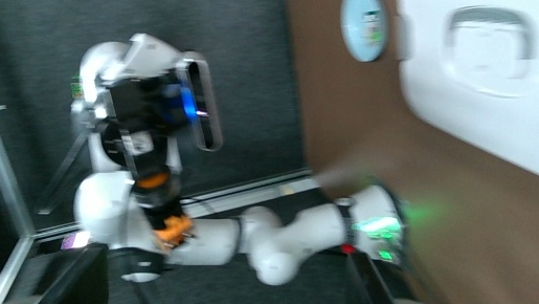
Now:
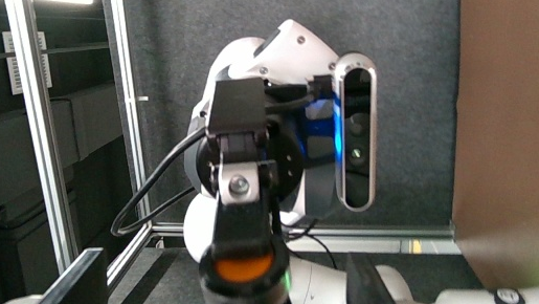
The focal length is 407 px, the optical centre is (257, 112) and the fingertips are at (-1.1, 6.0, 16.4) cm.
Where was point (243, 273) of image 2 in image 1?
[153, 183]
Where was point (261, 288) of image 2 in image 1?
[164, 186]
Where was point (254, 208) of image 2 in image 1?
[152, 154]
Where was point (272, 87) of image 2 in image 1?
[141, 82]
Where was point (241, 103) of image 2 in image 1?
[129, 98]
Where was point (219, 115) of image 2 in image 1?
[118, 109]
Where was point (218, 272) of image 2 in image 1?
[139, 186]
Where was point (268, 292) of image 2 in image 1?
[168, 188]
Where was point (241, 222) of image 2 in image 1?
[146, 161]
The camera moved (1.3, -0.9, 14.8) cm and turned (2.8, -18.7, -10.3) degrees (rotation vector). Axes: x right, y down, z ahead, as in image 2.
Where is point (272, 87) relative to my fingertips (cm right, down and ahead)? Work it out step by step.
Match in image 1: (141, 82)
Lens distortion: small
Without the rotation = (141, 82) rotated by (-2.8, 18.7, 10.3) degrees = (281, 95)
Parallax in x = 281 - 272 = 9 px, too small to triangulate
Estimated depth ≈ 28.9 cm
Right of the camera = (x - centre x) * depth / focal length = (272 - 257) * 28.9 / 407 = 1.1 cm
Down from the camera = (y - centre y) * depth / focal length = (87 - 112) * 28.9 / 407 = -1.8 cm
Offset = (right, down, depth) - fingertips = (1.1, -1.8, 28.9) - (-1.1, 6.0, 16.4) = (2.2, -7.8, 12.5) cm
Would closing now pinch that exact spot? no
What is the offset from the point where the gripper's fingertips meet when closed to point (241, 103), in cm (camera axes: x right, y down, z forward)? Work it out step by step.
Match in image 1: (129, 98)
Lens distortion: too large to triangulate
Estimated depth ≈ 22.6 cm
Right of the camera = (x - centre x) * depth / focal length = (241 - 257) * 22.6 / 407 = -0.9 cm
Down from the camera = (y - centre y) * depth / focal length = (103 - 112) * 22.6 / 407 = -0.5 cm
Offset = (right, down, depth) - fingertips = (-0.9, -0.5, 22.6) - (-1.1, 6.0, 16.4) = (0.2, -6.5, 6.2) cm
Would closing now pinch that exact spot? no
